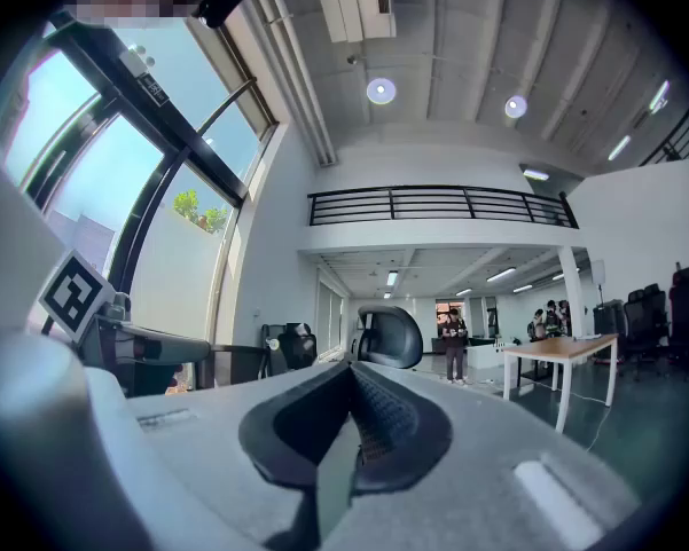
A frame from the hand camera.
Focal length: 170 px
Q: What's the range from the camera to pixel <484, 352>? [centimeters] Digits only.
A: 396.1
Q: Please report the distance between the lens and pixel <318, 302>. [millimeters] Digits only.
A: 3714
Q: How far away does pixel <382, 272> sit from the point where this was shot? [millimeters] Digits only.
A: 4435
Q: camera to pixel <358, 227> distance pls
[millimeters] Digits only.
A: 2757
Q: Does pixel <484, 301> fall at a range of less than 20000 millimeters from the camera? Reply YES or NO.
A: YES
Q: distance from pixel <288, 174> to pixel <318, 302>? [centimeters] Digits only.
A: 254.9
